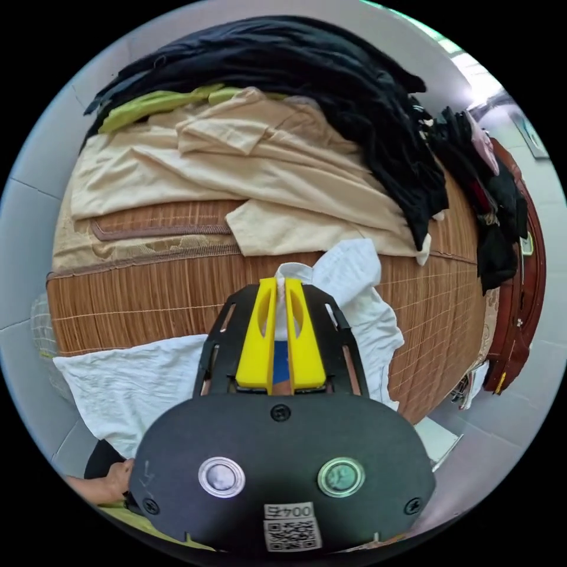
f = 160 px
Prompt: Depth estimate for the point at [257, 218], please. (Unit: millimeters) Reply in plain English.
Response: The point at [257, 218] is at a depth of 246 mm.

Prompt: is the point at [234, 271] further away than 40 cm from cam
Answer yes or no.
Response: no

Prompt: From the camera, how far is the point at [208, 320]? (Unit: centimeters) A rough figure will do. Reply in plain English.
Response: The point at [208, 320] sits 25 cm from the camera.

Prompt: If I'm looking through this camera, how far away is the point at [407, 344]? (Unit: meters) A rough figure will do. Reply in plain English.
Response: The point at [407, 344] is at a depth of 0.39 m.

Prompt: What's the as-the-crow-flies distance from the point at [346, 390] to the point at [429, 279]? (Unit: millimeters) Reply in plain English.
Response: The point at [346, 390] and the point at [429, 279] are 549 mm apart.

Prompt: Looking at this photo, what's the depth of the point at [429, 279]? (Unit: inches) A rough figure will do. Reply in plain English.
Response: From the viewpoint of this photo, the point at [429, 279] is 16 in away.

